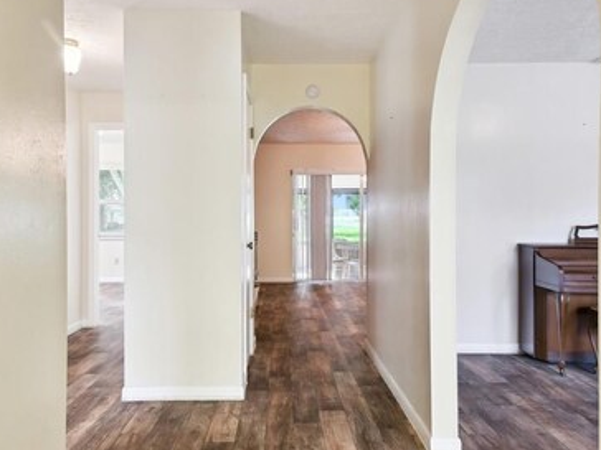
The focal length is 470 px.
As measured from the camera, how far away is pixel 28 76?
1587mm

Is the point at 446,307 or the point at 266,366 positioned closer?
the point at 446,307

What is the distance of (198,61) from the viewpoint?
2.99 m

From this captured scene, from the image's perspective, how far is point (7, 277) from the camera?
4.83 ft

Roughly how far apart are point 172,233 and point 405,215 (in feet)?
4.86

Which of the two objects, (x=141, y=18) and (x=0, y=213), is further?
(x=141, y=18)

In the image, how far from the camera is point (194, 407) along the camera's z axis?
9.46 ft

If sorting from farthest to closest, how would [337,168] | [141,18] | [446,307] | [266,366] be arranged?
[337,168]
[266,366]
[141,18]
[446,307]

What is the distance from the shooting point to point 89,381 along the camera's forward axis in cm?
335

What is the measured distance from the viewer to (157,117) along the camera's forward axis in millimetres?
2991

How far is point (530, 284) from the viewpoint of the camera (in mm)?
4084

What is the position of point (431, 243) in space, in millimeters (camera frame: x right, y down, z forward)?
(642, 89, 2343)

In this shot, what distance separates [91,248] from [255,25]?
10.1ft

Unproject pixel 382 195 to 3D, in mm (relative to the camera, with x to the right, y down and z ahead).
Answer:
(621, -230, 3632)

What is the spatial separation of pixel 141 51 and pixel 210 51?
452 millimetres

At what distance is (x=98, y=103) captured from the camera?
16.4ft

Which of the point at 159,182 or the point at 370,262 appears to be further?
the point at 370,262

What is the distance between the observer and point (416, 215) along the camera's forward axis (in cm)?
262

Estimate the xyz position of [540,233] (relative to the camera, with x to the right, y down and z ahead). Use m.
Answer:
(2.12, 0.07, 4.26)

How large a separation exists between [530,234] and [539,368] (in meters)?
1.15

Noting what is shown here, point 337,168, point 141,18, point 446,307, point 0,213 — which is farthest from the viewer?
point 337,168

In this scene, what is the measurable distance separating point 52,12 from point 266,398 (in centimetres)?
246

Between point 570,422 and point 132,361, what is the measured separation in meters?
2.65
